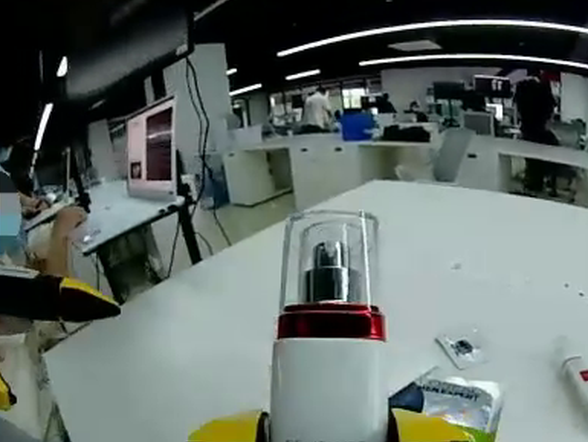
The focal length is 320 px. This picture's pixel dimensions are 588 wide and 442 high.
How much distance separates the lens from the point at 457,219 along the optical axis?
72.8cm

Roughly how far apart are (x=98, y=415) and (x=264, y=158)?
3850 mm

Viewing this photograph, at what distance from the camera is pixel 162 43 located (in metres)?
0.533

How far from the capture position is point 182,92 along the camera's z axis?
433.2cm

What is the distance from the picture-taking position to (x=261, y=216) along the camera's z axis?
361.7 centimetres

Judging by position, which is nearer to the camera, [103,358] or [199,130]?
[103,358]

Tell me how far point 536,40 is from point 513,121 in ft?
6.789

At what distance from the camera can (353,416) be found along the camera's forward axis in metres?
0.081

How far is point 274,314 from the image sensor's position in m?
0.463

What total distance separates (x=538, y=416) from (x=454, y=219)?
1.930 ft

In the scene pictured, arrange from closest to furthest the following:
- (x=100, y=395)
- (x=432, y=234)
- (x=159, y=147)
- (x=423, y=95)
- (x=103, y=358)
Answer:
(x=100, y=395)
(x=103, y=358)
(x=432, y=234)
(x=159, y=147)
(x=423, y=95)

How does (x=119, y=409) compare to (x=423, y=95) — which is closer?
(x=119, y=409)

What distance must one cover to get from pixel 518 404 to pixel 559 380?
0.226 feet

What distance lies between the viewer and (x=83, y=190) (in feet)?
4.505

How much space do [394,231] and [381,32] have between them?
526.4 centimetres

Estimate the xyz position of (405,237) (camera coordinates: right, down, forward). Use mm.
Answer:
(238, 32, 663)

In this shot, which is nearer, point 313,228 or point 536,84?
point 313,228

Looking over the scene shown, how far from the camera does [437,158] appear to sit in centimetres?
210.9

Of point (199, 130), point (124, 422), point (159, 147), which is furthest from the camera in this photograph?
point (199, 130)

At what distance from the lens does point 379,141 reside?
2623 millimetres

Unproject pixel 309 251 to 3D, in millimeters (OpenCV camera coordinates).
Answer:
(5, 11, 115)

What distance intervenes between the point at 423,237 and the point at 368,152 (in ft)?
7.179

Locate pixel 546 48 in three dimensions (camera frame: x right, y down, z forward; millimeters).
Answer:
(4254, -3373, 3842)
